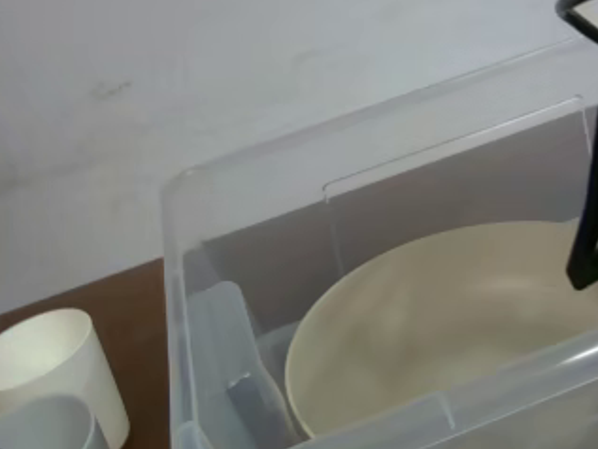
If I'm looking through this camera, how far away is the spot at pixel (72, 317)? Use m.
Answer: 0.380
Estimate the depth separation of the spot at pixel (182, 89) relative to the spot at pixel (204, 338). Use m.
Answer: 0.328
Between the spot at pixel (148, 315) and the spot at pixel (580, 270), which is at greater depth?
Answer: spot at pixel (148, 315)
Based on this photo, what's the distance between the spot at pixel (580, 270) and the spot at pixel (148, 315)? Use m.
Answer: 0.368
